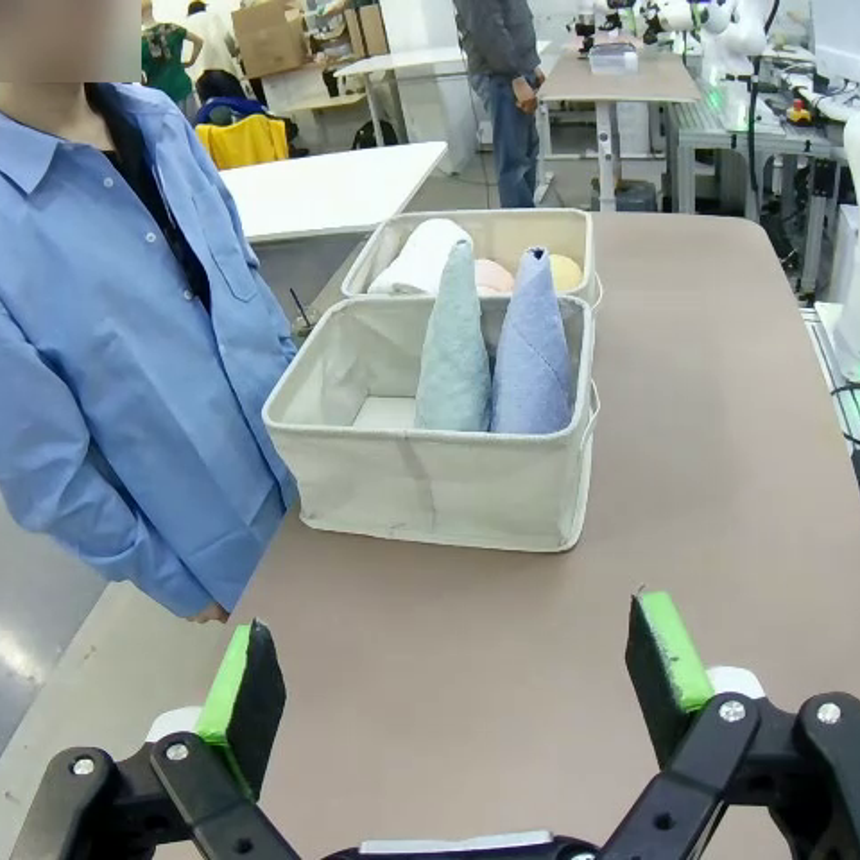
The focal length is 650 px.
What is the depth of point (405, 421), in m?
0.741
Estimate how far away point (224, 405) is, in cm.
60.9
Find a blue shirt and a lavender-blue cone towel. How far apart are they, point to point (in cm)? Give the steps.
Blue shirt: at (108, 398), depth: about 52.0 cm
Lavender-blue cone towel: at (531, 377), depth: about 57.6 cm
Offset across the image: about 36.9 cm
Depth offset = 57.6 - 52.0 = 5.6 cm
Distance = sqrt(offset across the image^2 + depth offset^2) = sqrt(36.9^2 + 5.6^2) = 37.3 cm
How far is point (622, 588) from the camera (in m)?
0.526
